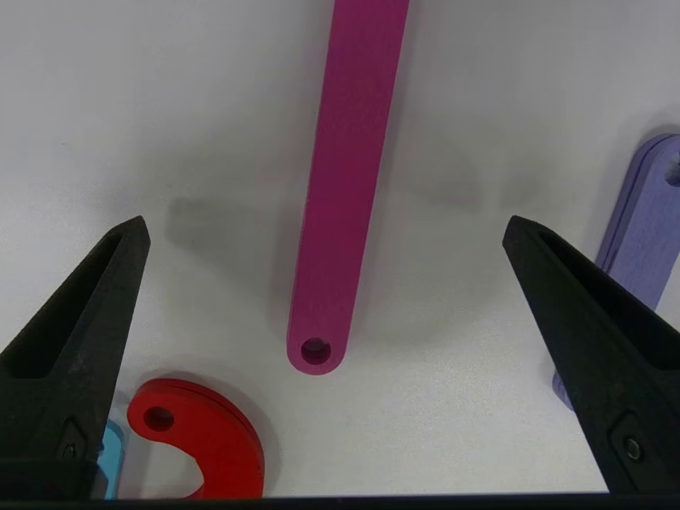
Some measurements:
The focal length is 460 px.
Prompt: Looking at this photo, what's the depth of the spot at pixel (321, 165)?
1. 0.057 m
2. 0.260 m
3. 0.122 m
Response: 3

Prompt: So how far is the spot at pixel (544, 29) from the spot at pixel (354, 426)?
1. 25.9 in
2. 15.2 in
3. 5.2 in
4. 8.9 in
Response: 3

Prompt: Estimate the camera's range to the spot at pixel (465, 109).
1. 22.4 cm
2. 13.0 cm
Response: 2

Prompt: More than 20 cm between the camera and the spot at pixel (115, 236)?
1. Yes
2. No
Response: 2

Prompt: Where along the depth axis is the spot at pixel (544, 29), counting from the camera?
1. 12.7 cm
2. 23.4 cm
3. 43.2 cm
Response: 1

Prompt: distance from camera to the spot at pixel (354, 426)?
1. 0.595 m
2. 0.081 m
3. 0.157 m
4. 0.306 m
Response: 3

